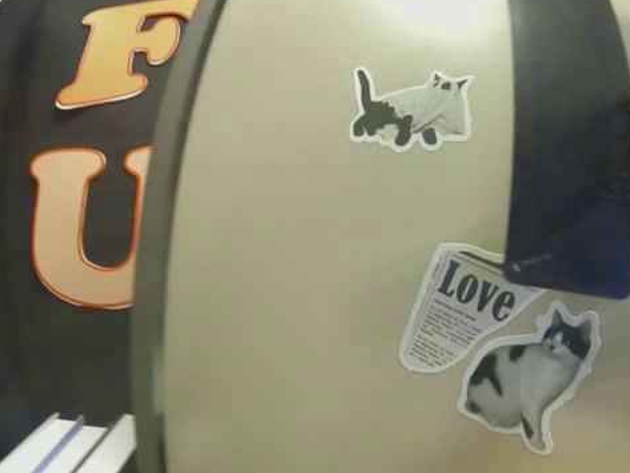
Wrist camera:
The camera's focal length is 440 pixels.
What's the distance to the spot at pixel (23, 277) from the camera position in mm? 631
Please give distance of the spot at pixel (28, 230) from the spot at pixel (23, 277). Report lengths in mm. 94
Find which of the spot at pixel (120, 457) and the spot at pixel (28, 230) lies farther from the camera. spot at pixel (28, 230)
how far behind the spot at pixel (115, 430), depth-wise, is the spot at pixel (94, 213) in mm? 298
Next, the distance between the spot at pixel (115, 430) and the spot at pixel (120, 457). Report lengths in mm. 59
How far back from the lens is the spot at pixel (0, 320) in mm? 619
Calculate the distance from the spot at pixel (94, 213) to the spot at pixel (0, 320). Report lengths in mm. 297
